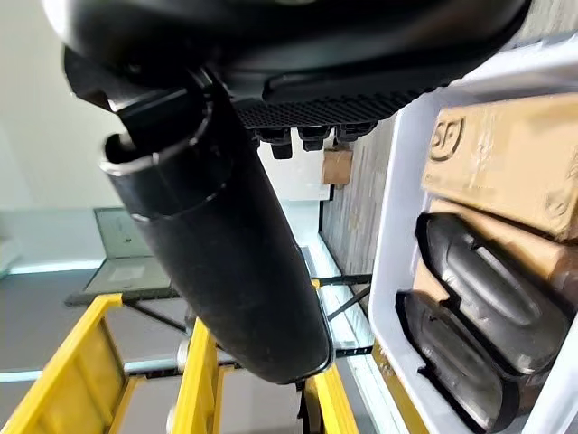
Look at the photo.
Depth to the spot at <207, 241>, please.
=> 66 millimetres
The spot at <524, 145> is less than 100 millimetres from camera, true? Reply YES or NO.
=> NO
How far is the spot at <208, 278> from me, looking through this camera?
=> 71 millimetres
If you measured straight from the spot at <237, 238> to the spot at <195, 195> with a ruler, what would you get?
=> 15 millimetres
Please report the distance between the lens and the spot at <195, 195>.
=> 61 millimetres
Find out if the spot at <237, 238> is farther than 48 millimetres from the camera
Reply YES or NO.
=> YES
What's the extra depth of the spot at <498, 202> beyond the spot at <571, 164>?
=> 95 millimetres
